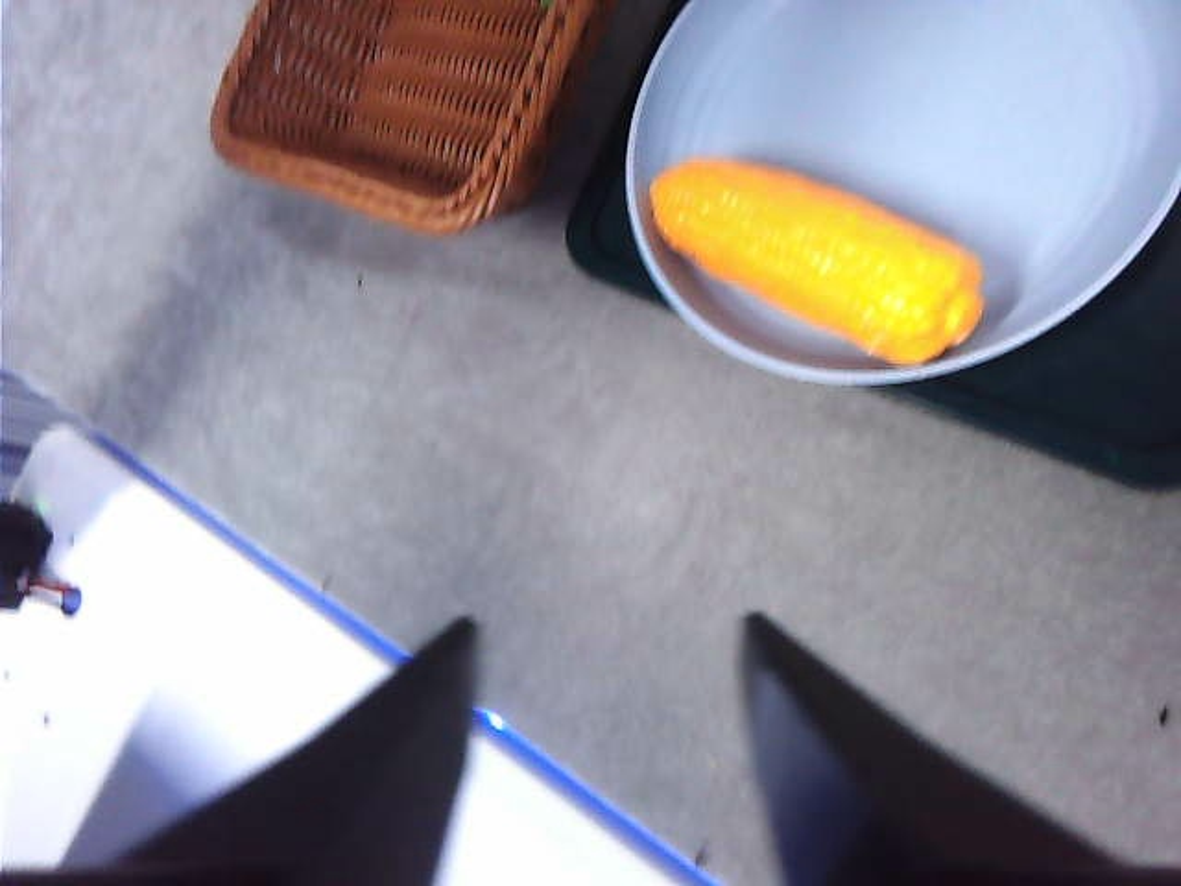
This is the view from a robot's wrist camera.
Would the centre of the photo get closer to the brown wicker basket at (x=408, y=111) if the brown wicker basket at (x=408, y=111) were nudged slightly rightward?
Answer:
Yes.
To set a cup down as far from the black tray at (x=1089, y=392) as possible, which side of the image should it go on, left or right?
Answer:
Left.
